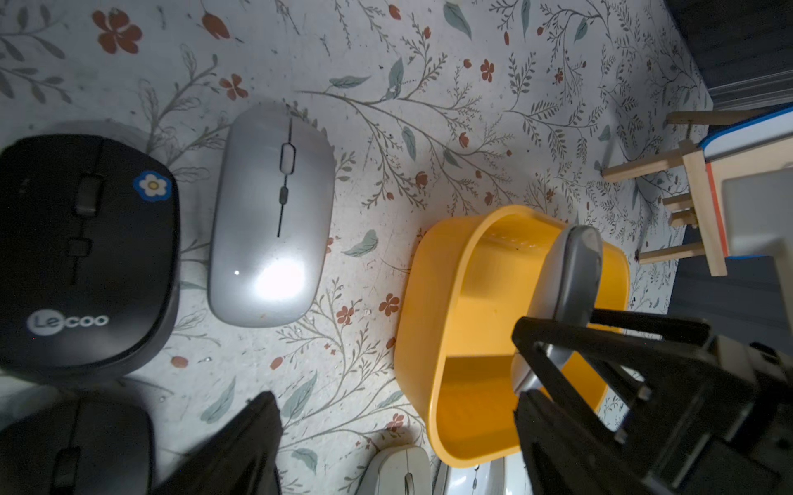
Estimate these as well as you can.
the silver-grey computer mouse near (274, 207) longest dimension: 4.3 inches.
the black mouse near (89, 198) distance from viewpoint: 4.2 inches.
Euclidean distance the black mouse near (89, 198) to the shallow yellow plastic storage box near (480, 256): 9.5 inches.
